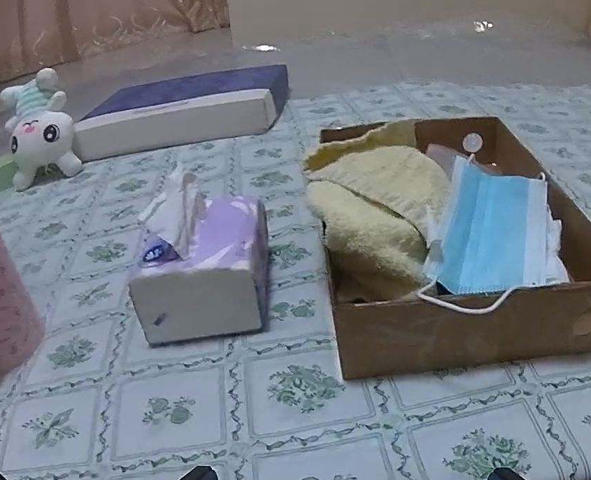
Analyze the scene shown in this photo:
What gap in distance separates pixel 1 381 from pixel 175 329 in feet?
0.598

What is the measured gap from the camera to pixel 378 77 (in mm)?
1053

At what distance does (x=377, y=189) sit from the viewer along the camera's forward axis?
416 millimetres

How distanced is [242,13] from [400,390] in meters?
1.474

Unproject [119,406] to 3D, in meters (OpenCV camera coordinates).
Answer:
(-0.135, 0.120, 0.365)

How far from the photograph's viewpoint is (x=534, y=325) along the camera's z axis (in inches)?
13.10

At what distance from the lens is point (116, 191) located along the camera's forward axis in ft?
2.384

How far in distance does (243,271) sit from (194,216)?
0.069 metres

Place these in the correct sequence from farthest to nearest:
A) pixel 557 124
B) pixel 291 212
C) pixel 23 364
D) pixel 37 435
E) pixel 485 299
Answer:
pixel 557 124
pixel 291 212
pixel 23 364
pixel 37 435
pixel 485 299

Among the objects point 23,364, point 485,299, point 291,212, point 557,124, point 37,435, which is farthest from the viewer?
point 557,124

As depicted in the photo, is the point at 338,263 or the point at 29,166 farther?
the point at 29,166

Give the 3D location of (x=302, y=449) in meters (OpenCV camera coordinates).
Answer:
(0.003, 0.133, 0.315)

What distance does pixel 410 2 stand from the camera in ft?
5.114

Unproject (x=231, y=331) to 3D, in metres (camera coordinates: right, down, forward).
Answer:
(-0.052, 0.072, 0.414)

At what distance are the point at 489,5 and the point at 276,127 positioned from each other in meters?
1.182

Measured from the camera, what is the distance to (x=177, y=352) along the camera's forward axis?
409 mm

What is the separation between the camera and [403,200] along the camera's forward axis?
404 mm

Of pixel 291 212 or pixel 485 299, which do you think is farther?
pixel 291 212

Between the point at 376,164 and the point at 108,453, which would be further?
the point at 376,164

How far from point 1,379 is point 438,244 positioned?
39.8 centimetres

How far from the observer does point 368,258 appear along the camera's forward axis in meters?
0.370

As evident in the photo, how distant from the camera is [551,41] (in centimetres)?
142.9

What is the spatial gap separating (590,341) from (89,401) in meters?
0.388
